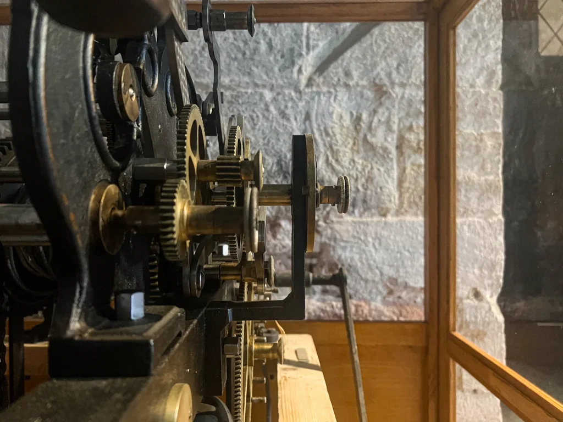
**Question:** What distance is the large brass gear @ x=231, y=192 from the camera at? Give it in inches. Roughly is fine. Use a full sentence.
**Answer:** The large brass gear @ x=231, y=192 has a depth from the camera of 24 inches.

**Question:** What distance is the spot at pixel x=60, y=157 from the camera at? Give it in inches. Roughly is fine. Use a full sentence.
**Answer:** The spot at pixel x=60, y=157 has a depth from the camera of 18 inches.

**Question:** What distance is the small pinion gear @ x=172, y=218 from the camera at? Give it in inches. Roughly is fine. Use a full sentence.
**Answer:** The small pinion gear @ x=172, y=218 has a depth from the camera of 20 inches.

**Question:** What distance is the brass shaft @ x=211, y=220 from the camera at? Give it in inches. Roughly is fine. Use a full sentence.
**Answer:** The brass shaft @ x=211, y=220 has a depth from the camera of 20 inches.

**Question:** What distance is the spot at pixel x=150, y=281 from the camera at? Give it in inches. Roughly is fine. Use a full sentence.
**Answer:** The spot at pixel x=150, y=281 has a depth from the camera of 23 inches.

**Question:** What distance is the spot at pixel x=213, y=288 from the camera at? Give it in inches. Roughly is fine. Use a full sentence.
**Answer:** The spot at pixel x=213, y=288 has a depth from the camera of 26 inches.

